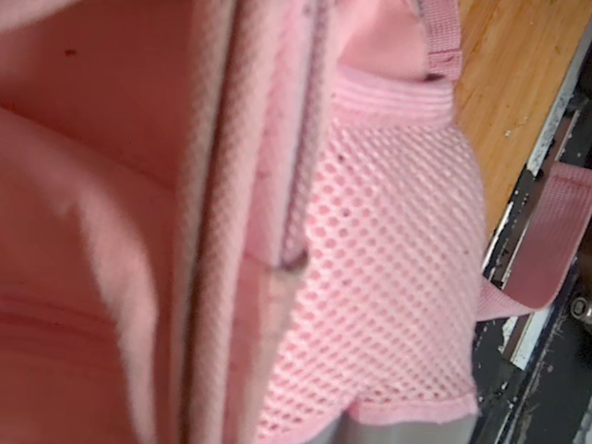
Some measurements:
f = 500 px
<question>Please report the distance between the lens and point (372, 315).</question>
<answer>Point (372, 315) sits about 117 millimetres away.</answer>
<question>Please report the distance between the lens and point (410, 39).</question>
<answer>Point (410, 39) sits about 114 millimetres away.</answer>
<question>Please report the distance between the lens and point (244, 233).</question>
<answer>Point (244, 233) sits about 63 millimetres away.</answer>
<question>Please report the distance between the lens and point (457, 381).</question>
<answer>Point (457, 381) sits about 145 millimetres away.</answer>
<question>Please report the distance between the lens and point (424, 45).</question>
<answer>Point (424, 45) sits about 117 millimetres away.</answer>
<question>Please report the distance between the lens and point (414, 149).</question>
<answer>Point (414, 149) sits about 117 millimetres away.</answer>
